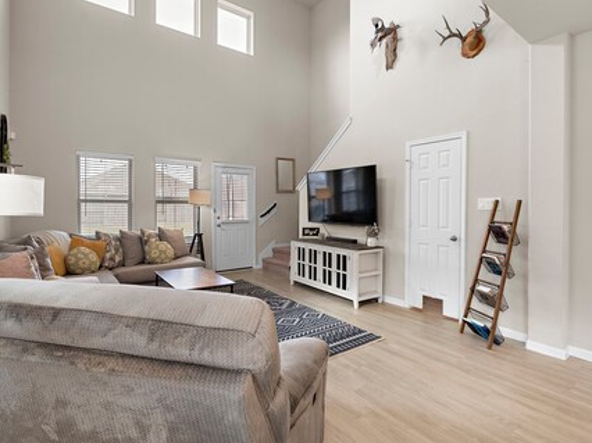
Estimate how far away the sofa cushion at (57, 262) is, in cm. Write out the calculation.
Opposite edges: (54, 244), (63, 276)
True size ~ 38.0 cm
Size in pixels = sqrt((63 - 54)**2 + (276 - 244)**2) = 33 px
Focal length ~ 350 px
Depth = focal length * true size / size in pixels = 350 * 38.0 / 33 = 403.0 cm
